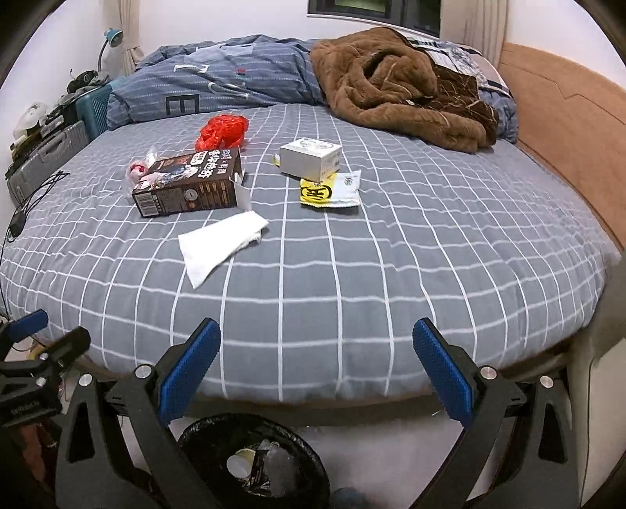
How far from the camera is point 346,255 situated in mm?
237

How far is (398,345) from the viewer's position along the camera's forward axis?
192 mm

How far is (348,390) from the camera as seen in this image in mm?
189

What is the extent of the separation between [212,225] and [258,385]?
17.9 cm

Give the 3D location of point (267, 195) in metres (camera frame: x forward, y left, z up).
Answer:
(0.316, 0.069, 0.081)

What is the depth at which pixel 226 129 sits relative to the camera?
363 millimetres

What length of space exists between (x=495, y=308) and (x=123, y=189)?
23.32 inches

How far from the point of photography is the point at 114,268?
0.675 ft

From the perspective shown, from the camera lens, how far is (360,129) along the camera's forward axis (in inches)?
23.17

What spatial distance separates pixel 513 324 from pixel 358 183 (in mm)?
278

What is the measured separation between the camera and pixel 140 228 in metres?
0.263

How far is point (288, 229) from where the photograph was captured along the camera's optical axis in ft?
0.869

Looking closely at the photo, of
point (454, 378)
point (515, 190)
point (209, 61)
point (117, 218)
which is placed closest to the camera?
point (454, 378)

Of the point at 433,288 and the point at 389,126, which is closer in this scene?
the point at 433,288

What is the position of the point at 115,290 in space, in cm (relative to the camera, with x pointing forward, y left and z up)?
(18.9, 21.9, -3.8)

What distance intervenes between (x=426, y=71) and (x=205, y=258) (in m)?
0.853

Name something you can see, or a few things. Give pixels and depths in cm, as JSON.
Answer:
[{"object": "yellow packet", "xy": [327, 194], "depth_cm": 31.2}, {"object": "tissue", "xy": [219, 243], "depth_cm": 23.2}, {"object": "red bag", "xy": [223, 131], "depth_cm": 36.2}, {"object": "bed", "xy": [352, 274], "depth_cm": 22.3}, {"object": "dark box", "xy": [188, 184], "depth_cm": 26.0}, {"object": "white box", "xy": [309, 159], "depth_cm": 31.5}]

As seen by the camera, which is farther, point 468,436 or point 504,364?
point 504,364
